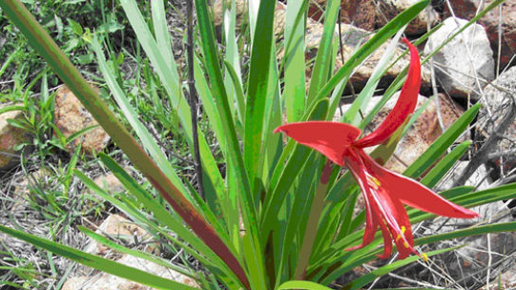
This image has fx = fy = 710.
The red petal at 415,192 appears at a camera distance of 37.2cm.
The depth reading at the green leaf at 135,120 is 53.9cm.
